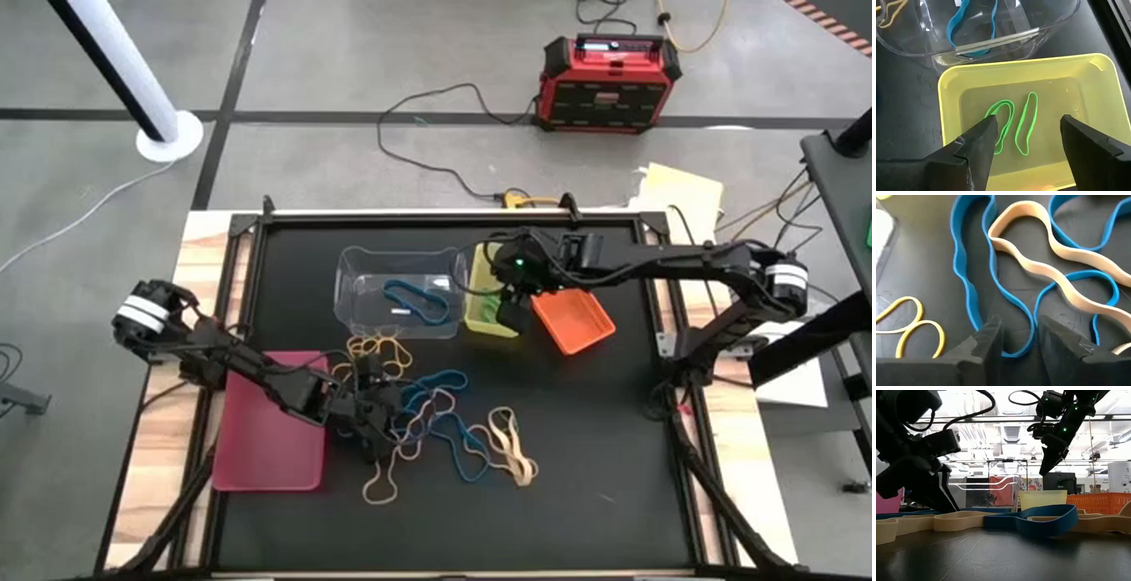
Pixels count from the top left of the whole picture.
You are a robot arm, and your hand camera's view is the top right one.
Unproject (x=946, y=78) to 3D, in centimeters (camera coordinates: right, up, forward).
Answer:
(-5.6, 1.7, 17.7)

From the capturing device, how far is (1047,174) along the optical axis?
0.20 m

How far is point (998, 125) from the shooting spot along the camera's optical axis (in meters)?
0.23

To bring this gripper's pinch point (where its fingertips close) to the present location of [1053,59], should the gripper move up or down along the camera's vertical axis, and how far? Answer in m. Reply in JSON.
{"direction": "up", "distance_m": 0.059}

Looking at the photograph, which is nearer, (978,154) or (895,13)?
(978,154)

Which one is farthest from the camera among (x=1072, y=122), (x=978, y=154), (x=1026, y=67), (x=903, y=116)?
(x=903, y=116)

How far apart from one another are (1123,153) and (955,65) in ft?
0.51

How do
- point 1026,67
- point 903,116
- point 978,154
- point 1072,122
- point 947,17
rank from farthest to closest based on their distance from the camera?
point 947,17 → point 903,116 → point 1026,67 → point 1072,122 → point 978,154

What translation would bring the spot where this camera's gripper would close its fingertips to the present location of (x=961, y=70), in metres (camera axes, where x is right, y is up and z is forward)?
(-0.061, 0.044, 0.071)

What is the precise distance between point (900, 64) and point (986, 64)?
13.3 centimetres

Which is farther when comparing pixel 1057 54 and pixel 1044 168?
pixel 1057 54

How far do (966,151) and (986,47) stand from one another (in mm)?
101

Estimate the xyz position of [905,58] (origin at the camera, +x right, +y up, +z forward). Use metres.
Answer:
(-0.130, 0.049, 0.238)

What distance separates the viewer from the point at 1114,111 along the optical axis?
183mm

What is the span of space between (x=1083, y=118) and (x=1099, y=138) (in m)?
0.18

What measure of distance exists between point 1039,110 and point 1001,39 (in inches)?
4.95

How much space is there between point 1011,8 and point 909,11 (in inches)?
5.74

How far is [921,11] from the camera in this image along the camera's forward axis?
25.2 cm

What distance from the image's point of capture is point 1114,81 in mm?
189

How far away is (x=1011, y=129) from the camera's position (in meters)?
0.23

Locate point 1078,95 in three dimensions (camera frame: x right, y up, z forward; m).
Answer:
(0.110, 0.000, 0.244)

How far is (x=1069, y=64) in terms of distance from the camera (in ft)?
0.68

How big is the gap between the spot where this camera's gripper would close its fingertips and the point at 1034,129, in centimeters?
12.7

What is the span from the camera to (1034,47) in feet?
0.85

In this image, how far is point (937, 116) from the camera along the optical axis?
0.742ft

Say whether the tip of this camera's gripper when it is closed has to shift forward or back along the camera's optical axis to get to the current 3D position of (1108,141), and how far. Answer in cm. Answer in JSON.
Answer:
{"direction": "back", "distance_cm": 4.0}
